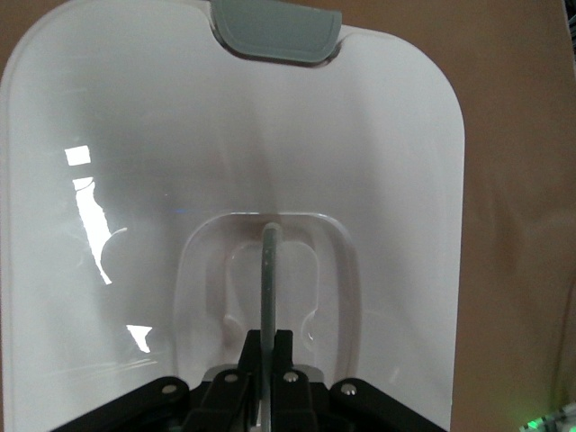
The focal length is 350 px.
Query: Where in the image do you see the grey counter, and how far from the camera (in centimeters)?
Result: This photo doesn't show any grey counter.
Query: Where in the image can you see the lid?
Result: column 126, row 161
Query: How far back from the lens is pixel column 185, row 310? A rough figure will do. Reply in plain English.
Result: That's 19 cm.
